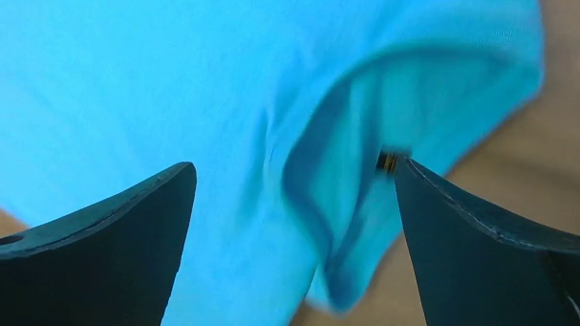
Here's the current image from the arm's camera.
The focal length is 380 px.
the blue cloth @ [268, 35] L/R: Left.
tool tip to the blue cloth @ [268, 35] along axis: 129 millimeters.
